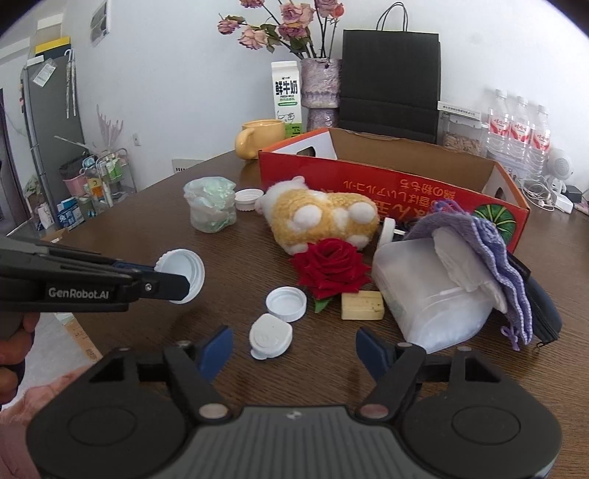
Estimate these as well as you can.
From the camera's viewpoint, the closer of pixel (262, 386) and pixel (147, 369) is pixel (147, 369).
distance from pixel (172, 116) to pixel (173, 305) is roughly 50.3 in
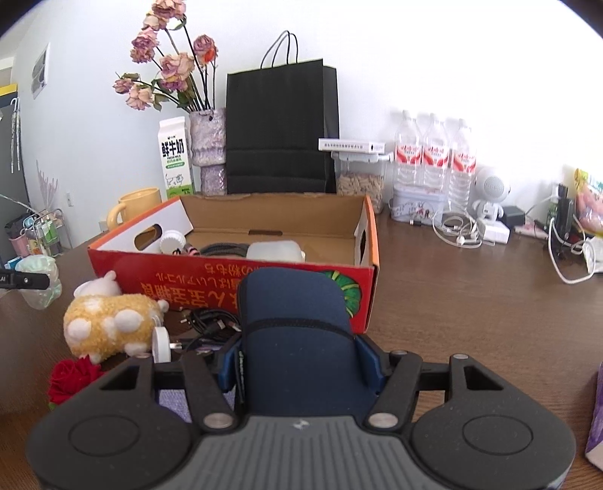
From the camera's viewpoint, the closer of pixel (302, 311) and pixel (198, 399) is pixel (198, 399).
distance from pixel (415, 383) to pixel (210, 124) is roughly 27.4 in
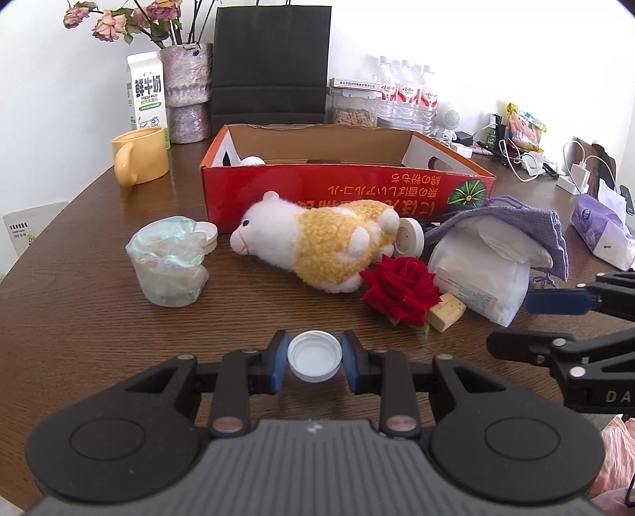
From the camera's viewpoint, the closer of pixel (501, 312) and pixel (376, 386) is pixel (376, 386).
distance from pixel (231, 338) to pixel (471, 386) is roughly 6.0 in
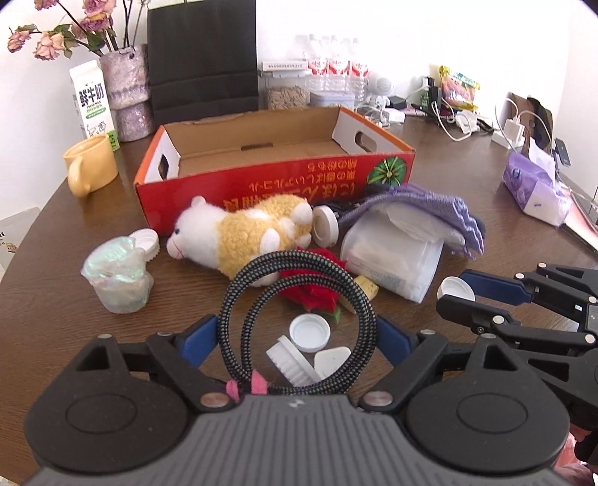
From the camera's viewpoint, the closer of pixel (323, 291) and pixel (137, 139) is pixel (323, 291).
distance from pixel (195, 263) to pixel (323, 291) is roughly 5.2 in
